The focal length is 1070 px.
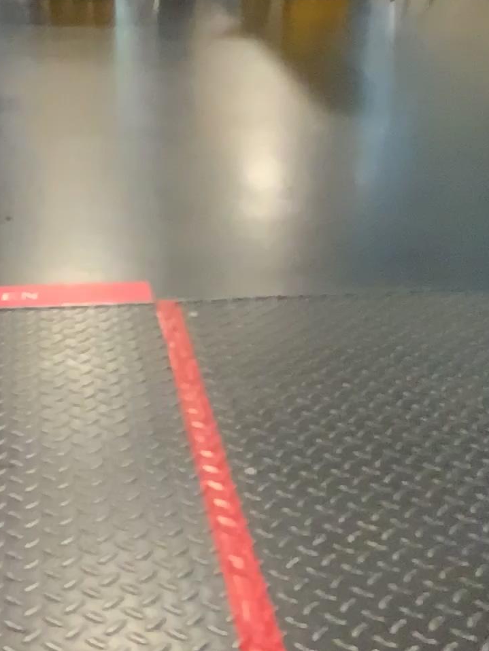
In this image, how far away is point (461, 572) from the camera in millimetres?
1298

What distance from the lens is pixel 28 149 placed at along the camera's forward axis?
3.00m

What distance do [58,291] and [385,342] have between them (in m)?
0.62

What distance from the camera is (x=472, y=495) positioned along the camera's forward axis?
145 centimetres

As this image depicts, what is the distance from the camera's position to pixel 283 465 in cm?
151

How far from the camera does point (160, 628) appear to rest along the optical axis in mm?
1192

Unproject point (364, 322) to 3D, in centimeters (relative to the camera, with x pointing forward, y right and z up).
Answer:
(198, 22, 1)

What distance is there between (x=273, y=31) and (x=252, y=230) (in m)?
2.66

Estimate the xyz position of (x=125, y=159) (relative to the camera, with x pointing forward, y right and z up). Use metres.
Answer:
(2.92, -0.33, 0.46)

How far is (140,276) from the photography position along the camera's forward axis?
7.01ft

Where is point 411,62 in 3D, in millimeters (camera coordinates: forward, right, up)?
(4273, 662, 1049)

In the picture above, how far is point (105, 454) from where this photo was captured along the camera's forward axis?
1.52 meters

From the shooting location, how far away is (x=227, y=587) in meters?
1.26

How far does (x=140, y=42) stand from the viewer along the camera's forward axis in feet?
14.9
